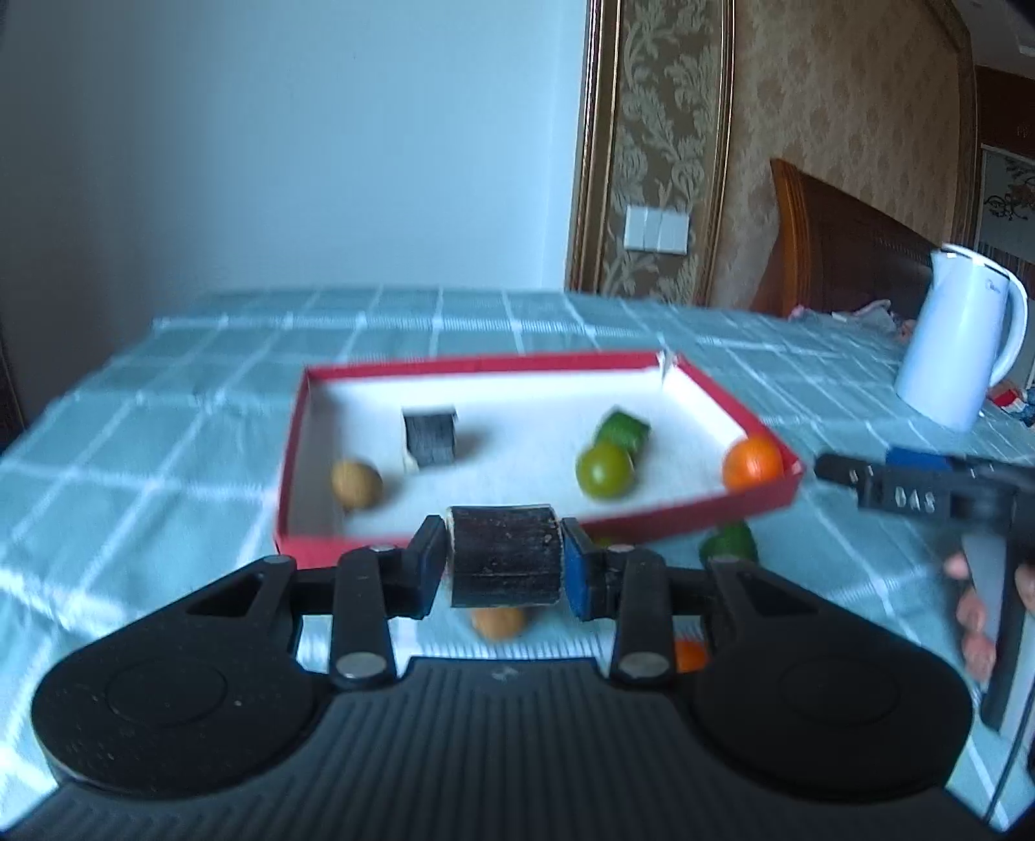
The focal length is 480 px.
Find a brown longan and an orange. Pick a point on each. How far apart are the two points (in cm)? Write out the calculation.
Brown longan: at (356, 484), depth ~ 23.7 cm
Orange: at (751, 461), depth ~ 26.5 cm
Difference across the image ~ 22.6 cm
Depth difference = 26.5 - 23.7 = 2.8 cm
Straight-line distance = sqrt(difference across the image**2 + depth difference**2) = sqrt(22.6**2 + 2.8**2) = 22.8 cm
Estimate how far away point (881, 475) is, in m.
0.174
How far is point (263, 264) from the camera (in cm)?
75.4
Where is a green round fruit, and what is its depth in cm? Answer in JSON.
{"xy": [605, 470], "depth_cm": 26.2}
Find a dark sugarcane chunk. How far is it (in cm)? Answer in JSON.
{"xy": [505, 554], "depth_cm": 12.5}
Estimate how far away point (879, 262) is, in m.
1.218
